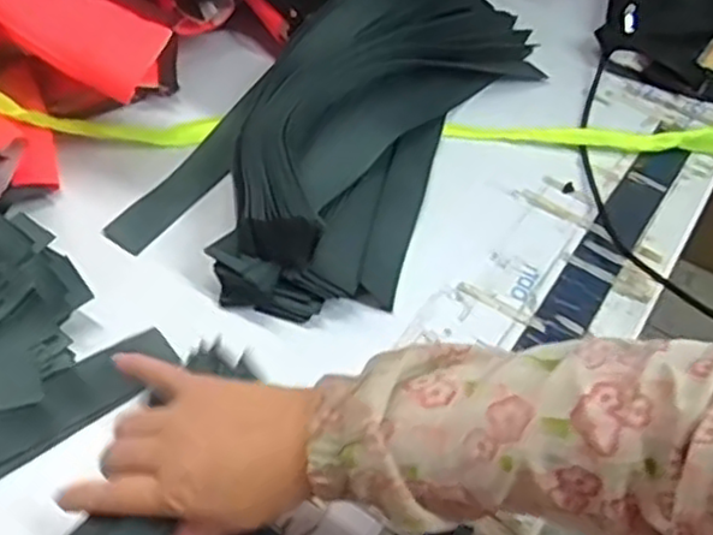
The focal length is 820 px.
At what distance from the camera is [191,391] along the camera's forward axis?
483 millimetres

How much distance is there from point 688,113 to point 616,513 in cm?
53.9

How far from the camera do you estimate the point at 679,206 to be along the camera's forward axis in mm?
749

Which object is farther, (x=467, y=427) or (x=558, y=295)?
(x=558, y=295)

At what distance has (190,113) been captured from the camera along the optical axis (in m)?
0.750

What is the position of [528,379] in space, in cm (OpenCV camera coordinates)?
(8.4, 5.5, 42.3)

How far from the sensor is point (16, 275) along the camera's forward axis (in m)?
0.557

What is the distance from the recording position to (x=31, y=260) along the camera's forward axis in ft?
1.869

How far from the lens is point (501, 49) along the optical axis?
2.669ft

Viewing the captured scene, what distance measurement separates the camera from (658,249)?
0.710 meters

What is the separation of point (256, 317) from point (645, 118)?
17.63 inches

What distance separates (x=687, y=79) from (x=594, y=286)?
277 millimetres

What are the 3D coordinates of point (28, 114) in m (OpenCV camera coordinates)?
(-0.268, -0.124, 0.639)

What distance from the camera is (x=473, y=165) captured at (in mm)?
753

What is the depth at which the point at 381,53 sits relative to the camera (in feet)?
2.469

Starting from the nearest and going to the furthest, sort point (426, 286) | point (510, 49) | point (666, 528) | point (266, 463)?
point (666, 528), point (266, 463), point (426, 286), point (510, 49)

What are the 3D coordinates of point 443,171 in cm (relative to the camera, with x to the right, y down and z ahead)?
(7.5, -8.7, 74.2)

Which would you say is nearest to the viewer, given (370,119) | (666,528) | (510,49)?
(666,528)

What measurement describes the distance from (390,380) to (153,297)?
0.877 ft

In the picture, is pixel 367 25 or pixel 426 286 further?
pixel 367 25

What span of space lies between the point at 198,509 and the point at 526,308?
316 millimetres

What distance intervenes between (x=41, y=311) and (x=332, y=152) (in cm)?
27.2
